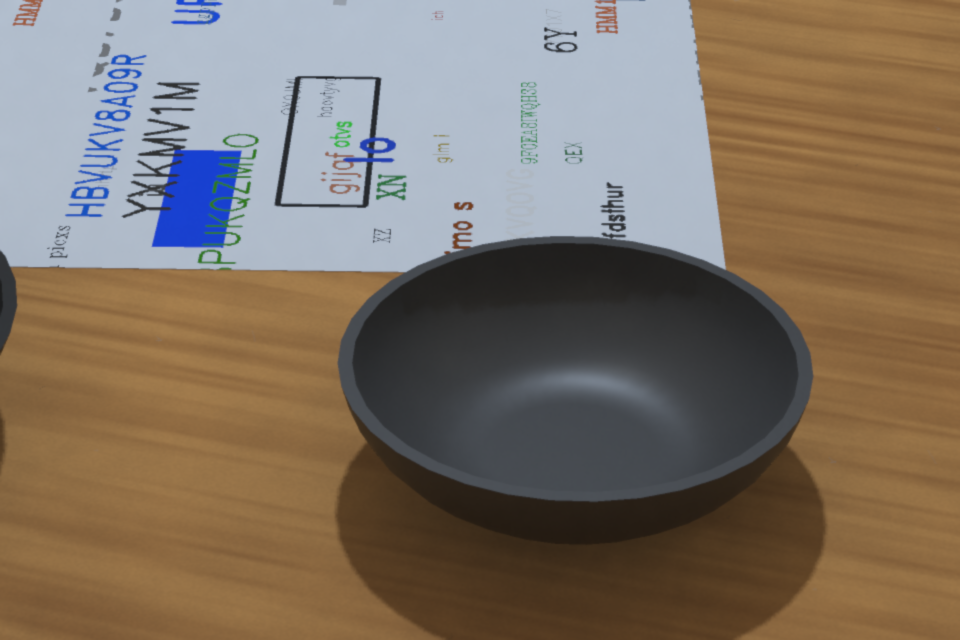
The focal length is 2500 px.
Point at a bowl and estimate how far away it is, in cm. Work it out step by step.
Position in the image: (574, 385)
Edge pixels: (343, 390), (810, 390)
Span in the image = 810 - 343 = 467 px
Real span: about 9.4 cm
Distance from the camera = focal length * real span / span in the image = 2500 * 9.4 / 467 = 50.3 cm
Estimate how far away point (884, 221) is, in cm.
61.5
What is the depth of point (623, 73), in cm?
68.0
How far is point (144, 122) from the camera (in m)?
0.655
